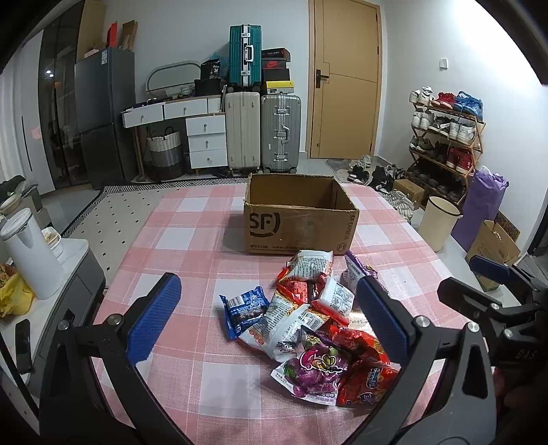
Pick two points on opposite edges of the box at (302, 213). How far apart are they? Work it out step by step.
Actual span ~ 19.8 cm
Opposite edges: (243, 213), (358, 214)
Apparent span = sqrt((358 - 243)**2 + (214 - 213)**2) = 115 px
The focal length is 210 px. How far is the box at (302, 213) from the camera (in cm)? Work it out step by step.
Depth = focal length * actual span / apparent span = 210 * 19.8 / 115 = 36.2 cm
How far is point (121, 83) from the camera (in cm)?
145.6
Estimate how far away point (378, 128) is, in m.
2.56
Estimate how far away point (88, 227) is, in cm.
123.1
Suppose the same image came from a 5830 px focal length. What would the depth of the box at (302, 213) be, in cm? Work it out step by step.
Depth = focal length * actual span / apparent span = 5830 * 19.8 / 115 = 1003.8 cm
